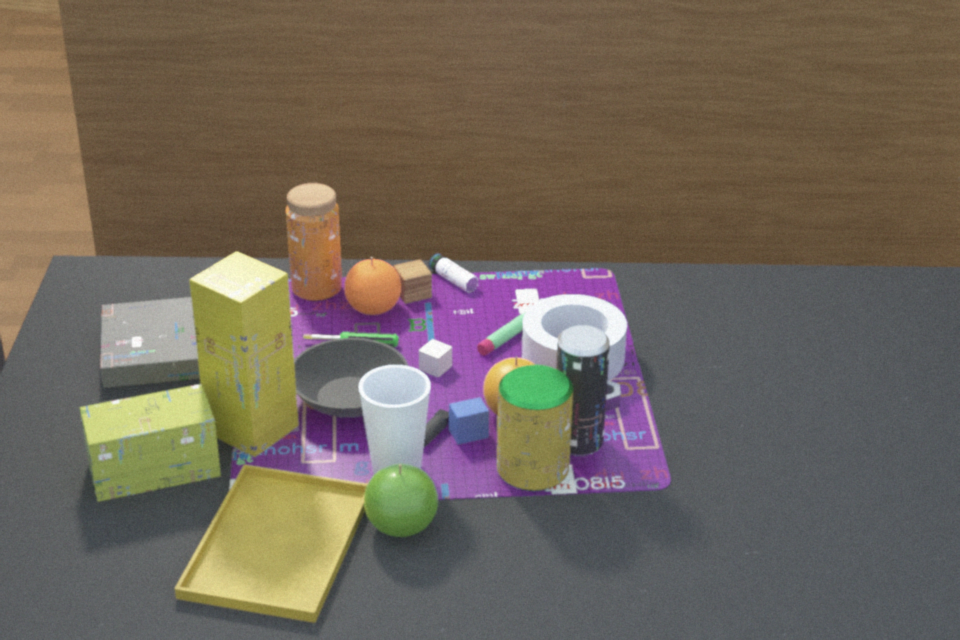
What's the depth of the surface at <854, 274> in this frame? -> 1.96 m, roughly.
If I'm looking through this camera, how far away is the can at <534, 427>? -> About 1.56 m from the camera.
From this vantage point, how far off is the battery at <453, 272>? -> 1.92 m, roughly.
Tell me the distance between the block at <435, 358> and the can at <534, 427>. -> Around 0.23 m, point to point.
